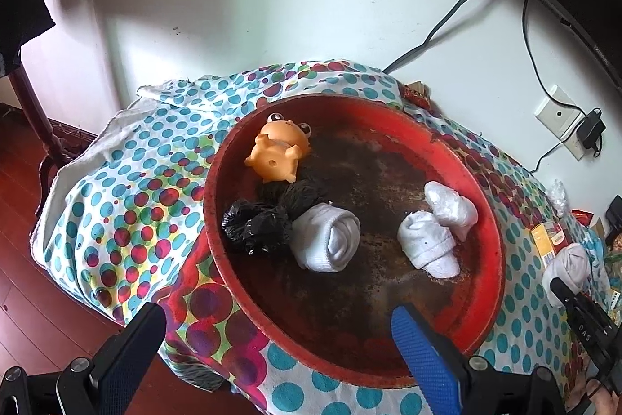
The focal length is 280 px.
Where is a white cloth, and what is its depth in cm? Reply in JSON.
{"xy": [326, 234], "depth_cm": 19.9}
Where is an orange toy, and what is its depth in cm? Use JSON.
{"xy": [281, 143], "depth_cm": 23.4}
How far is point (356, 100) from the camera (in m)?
0.316
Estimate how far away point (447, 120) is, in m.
0.410
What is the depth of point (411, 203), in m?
0.293
